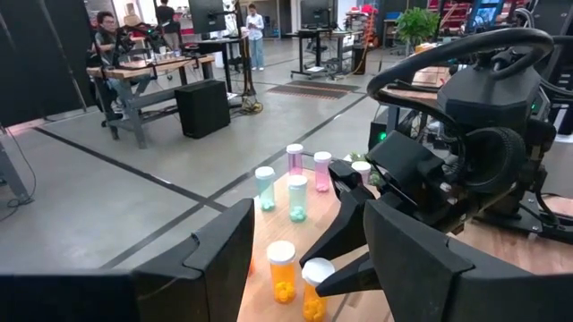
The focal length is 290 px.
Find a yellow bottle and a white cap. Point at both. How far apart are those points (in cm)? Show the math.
Yellow bottle: at (281, 253), depth ≈ 26.9 cm
White cap: at (319, 269), depth ≈ 25.3 cm
Gap in the image plane ≈ 3.4 cm
Depth gap = 26.9 − 25.3 = 1.6 cm
Straight-line distance = √(gap in the image plane² + depth gap²) = √(3.4² + 1.6²) = 3.8 cm
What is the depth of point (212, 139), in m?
3.293
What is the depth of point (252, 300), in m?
0.293
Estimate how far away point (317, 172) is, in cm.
46.3
